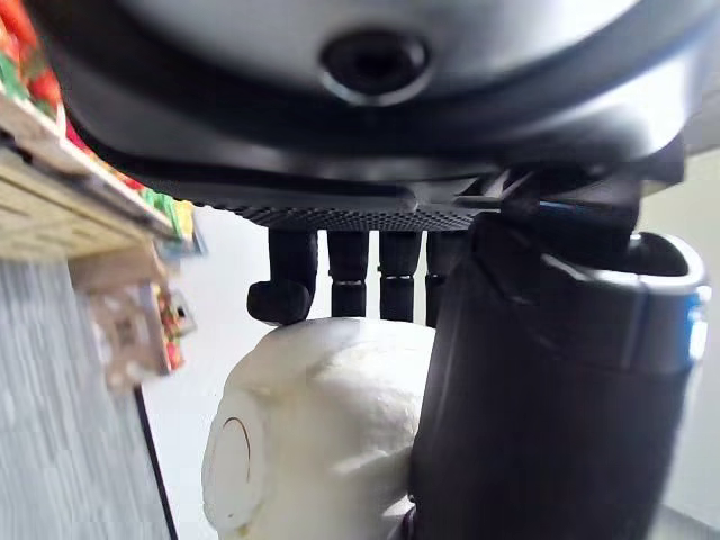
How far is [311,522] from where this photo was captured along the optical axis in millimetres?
78

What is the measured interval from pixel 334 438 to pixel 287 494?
1.8cm

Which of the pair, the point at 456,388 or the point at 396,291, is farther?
the point at 396,291

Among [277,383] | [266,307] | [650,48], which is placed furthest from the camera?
[266,307]

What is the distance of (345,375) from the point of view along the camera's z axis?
86 millimetres

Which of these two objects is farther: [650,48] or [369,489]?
[369,489]

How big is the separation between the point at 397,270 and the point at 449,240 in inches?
0.96

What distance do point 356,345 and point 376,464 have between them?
0.032m

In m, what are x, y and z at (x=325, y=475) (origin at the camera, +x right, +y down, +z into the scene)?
(-0.011, 0.042, 0.076)

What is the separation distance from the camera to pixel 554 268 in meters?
0.047

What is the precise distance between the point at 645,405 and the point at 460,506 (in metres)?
0.035

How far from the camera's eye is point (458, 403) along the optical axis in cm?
5.9

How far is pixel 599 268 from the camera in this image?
0.159ft

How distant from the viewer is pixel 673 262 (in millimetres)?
48

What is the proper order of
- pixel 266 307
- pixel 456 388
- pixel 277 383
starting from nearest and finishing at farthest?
1. pixel 456 388
2. pixel 277 383
3. pixel 266 307

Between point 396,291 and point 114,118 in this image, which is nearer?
point 114,118

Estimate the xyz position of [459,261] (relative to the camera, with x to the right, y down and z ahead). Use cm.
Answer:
(1.6, -0.5, 6.4)

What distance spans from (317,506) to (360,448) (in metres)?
0.017

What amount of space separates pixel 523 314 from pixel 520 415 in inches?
0.61

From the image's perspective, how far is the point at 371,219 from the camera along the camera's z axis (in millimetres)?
96

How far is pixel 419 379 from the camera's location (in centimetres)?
8.7

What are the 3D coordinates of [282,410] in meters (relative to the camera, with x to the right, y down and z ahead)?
(-0.024, 0.031, 0.087)

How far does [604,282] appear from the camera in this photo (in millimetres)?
44
